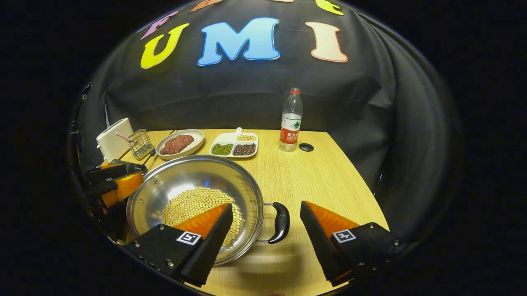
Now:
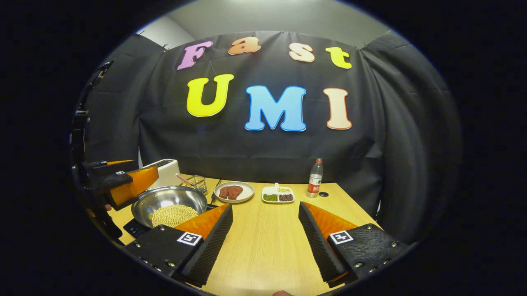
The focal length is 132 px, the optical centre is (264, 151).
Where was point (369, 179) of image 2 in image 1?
[372, 134]
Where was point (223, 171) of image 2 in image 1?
[177, 119]
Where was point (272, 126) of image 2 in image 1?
[232, 57]
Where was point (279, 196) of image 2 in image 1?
[235, 147]
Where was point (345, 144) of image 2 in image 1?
[339, 79]
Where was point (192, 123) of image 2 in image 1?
[145, 76]
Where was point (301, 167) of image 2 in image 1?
[273, 104]
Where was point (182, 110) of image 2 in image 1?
[136, 68]
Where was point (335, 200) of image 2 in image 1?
[322, 157]
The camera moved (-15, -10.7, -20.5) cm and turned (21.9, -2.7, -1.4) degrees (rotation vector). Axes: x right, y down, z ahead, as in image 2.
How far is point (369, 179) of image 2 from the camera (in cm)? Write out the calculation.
Same point in image 1: (372, 134)
Lens distortion: too large to triangulate
Depth ≈ 65.8 cm
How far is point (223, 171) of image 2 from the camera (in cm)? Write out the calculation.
Same point in image 1: (177, 119)
Lens distortion: too large to triangulate
Depth ≈ 81.8 cm
